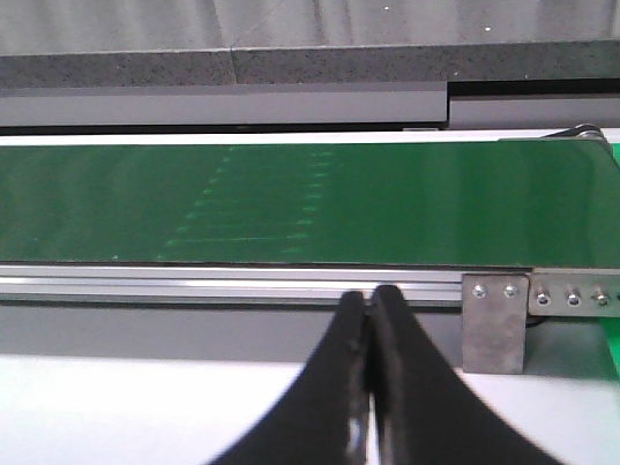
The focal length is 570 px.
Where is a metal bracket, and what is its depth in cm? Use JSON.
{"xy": [493, 299], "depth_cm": 29.9}
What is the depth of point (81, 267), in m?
0.318
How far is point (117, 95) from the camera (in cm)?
63.2
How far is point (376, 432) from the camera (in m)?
0.093
